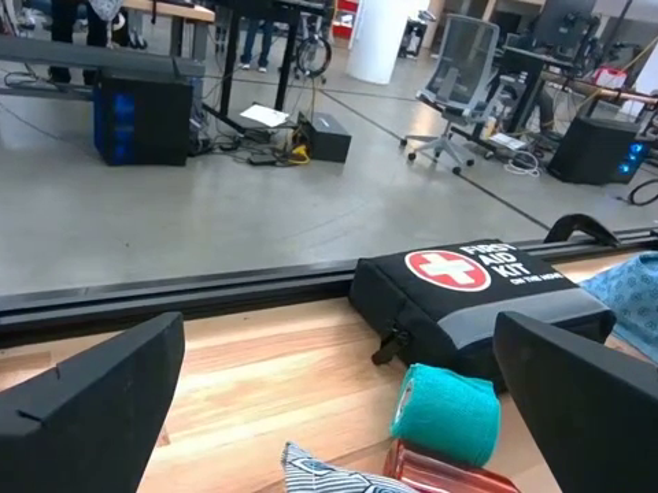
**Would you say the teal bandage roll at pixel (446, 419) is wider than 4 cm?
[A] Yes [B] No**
A

